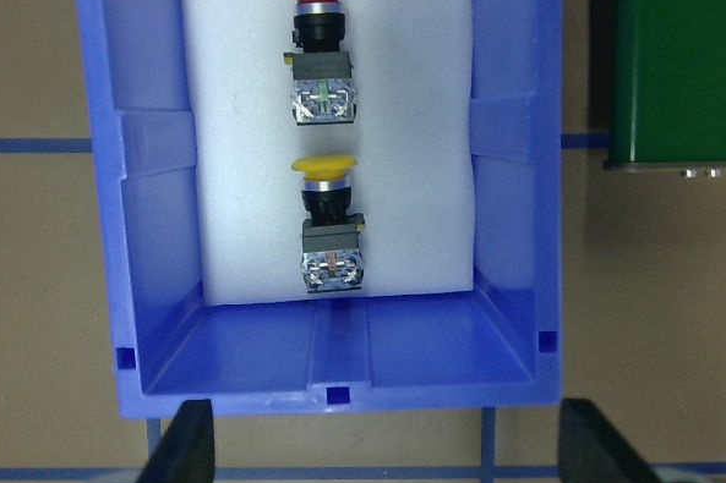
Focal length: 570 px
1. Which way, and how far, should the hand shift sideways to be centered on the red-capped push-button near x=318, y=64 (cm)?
2.9 centimeters left.
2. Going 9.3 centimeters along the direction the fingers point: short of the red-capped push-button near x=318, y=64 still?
Yes.
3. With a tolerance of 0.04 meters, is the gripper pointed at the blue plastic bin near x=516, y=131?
No.
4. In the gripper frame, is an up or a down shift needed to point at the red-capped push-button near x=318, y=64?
Up.
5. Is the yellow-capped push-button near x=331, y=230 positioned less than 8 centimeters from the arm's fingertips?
No.
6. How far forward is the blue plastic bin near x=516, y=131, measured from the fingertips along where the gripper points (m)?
About 0.110 meters.
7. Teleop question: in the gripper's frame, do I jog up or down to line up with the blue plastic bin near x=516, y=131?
Up.
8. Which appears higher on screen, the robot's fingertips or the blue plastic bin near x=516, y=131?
The blue plastic bin near x=516, y=131.
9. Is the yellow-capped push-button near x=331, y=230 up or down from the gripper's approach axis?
Up.
